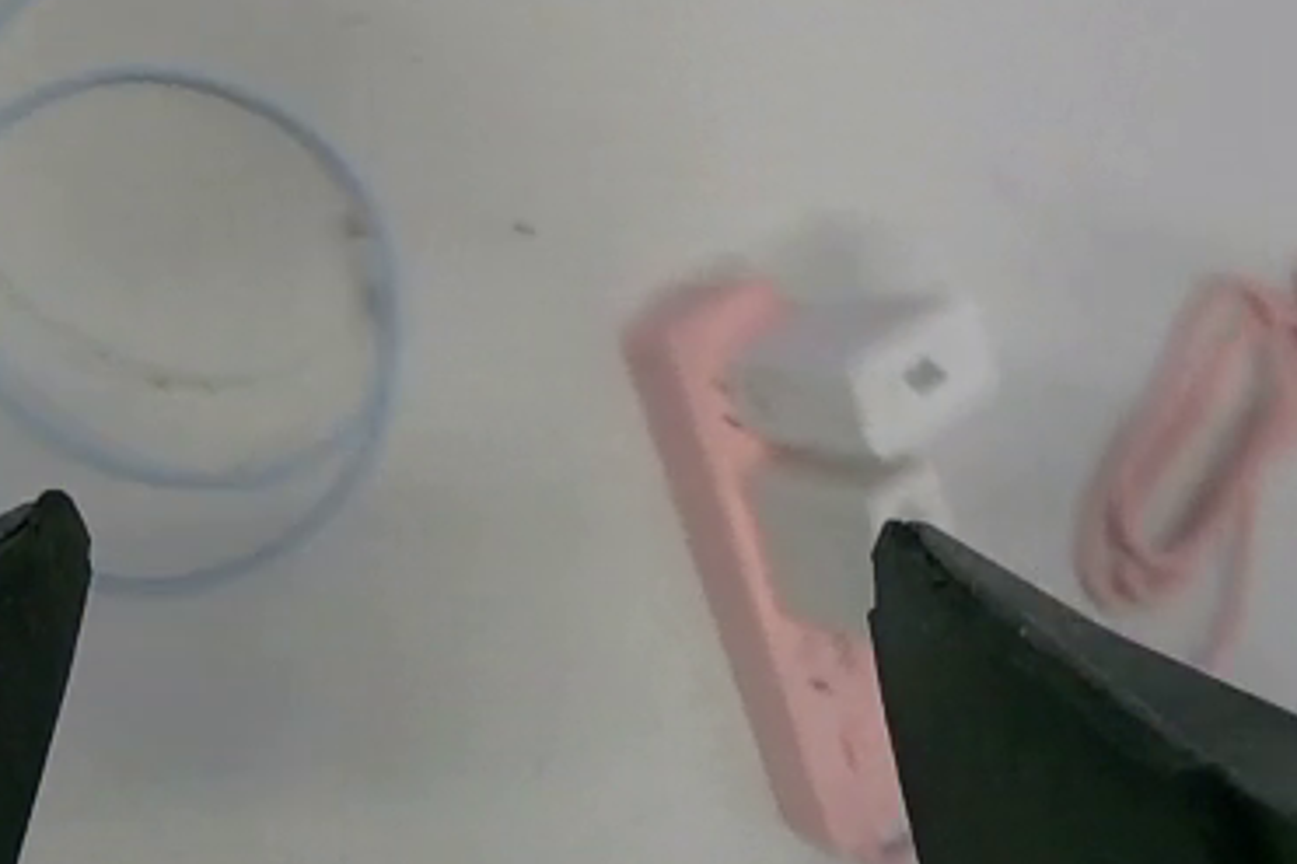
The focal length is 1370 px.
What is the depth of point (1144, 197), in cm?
58.4
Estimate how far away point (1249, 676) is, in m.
0.663
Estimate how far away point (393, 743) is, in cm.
40.0
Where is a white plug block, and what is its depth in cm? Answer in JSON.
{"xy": [858, 379], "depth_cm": 37.4}
